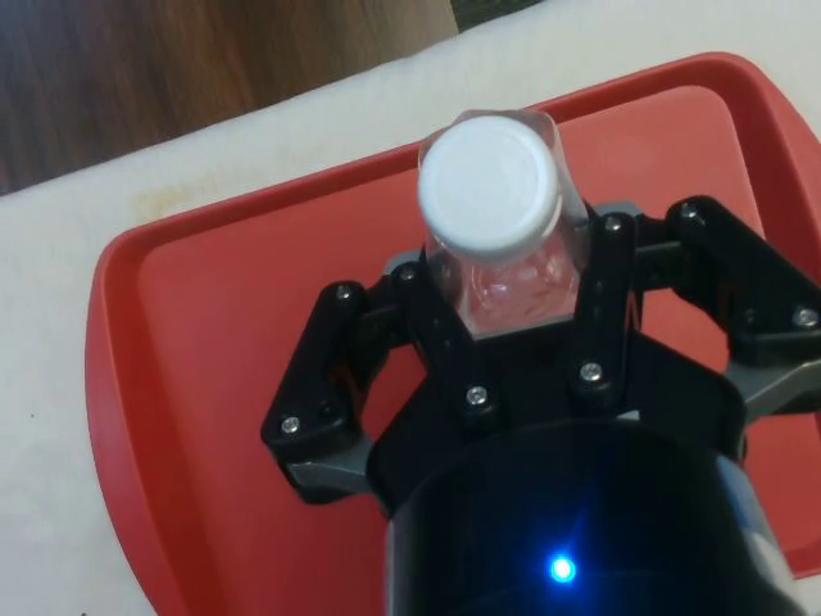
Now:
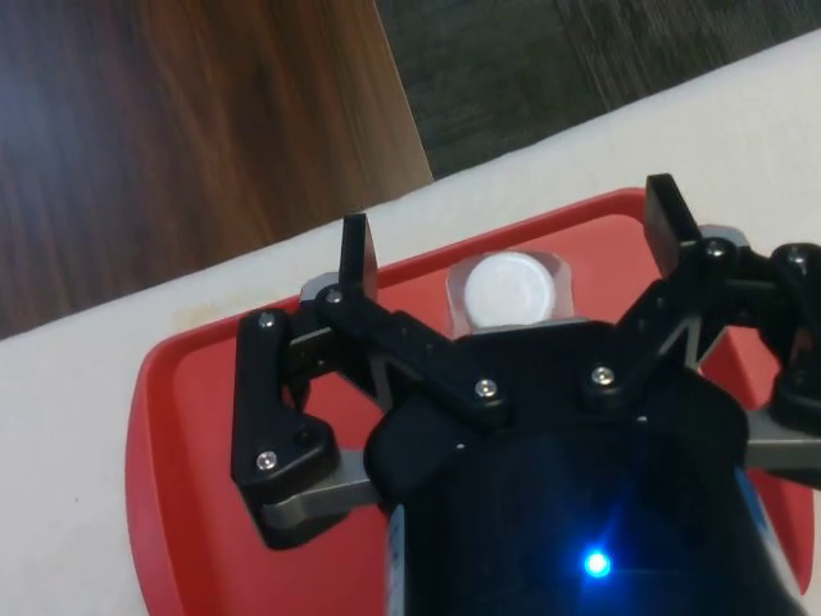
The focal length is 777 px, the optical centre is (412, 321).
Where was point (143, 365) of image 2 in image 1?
[99, 262]
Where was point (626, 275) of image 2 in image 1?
[698, 166]
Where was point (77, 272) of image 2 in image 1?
[14, 136]
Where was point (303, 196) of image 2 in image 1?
[291, 46]
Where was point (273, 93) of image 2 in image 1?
out of view
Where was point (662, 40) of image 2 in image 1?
out of view
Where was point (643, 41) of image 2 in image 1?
out of view
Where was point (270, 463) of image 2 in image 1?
moved
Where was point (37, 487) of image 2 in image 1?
out of view
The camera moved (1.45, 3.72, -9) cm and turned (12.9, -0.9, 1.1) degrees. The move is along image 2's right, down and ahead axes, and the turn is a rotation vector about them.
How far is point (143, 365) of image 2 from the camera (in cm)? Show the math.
In image 1: (99, 262)
Lens distortion: small
With the camera's turn undone = (99, 262) rotated by (-12.9, 0.9, -1.1) degrees = (111, 444)
Shift in y = 444 - 365 = 79 px
Pixels from centre = 444 - 321 = 123 px
Depth = (focal length × move down - pixels from centre × move ahead) / shift = (777 × 3.72 - 123 × (-9)) / 79 = (2890.44 - (-1107)) / 79 = 3997.44 / 79 = 50.6 cm
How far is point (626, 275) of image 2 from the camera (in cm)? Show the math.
In image 1: (698, 166)
Lens distortion: small
With the camera's turn undone = (698, 166) rotated by (-12.9, 0.9, -1.1) degrees = (705, 337)
Shift in x = 705 - 626 = 79 px
Pixels from centre = 705 - 412 = 293 px
Depth = (focal length × move right - pixels from centre × move ahead) / shift = (777 × 1.45 - 293 × (-9)) / 79 = (1126.65 - (-2637)) / 79 = 3763.65 / 79 = 47.6 cm
